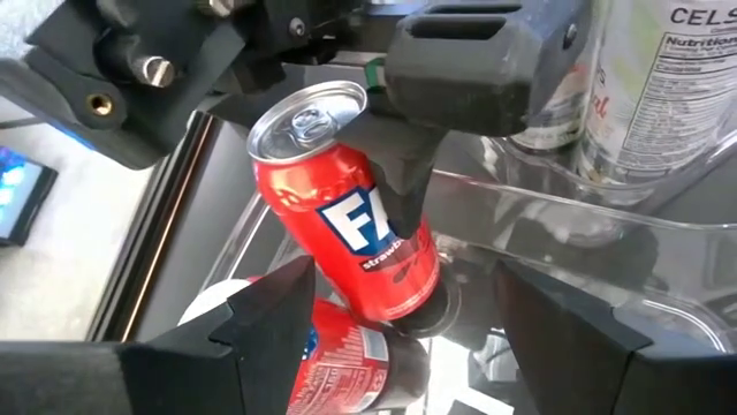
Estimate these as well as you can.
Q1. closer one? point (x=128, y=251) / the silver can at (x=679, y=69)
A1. The silver can at (x=679, y=69).

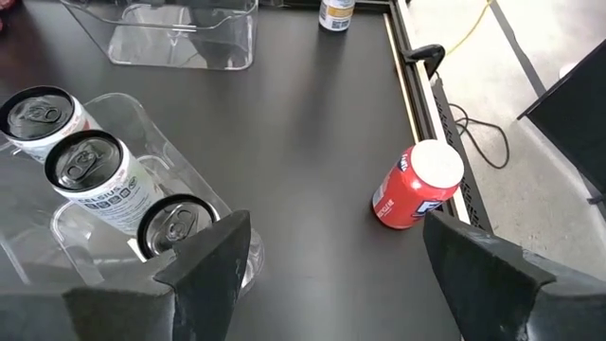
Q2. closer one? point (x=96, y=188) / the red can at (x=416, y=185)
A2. Point (x=96, y=188).

